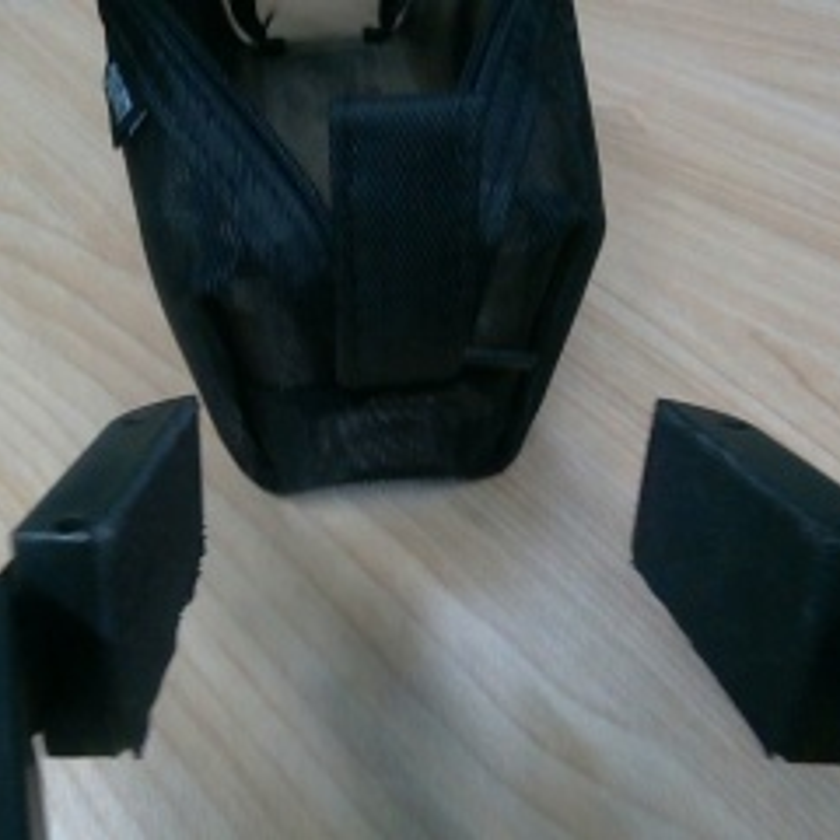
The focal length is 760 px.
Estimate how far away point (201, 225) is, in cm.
11.1
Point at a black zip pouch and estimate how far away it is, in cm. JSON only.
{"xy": [365, 169], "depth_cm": 9.1}
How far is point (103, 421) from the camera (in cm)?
17.1
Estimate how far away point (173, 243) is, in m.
0.112
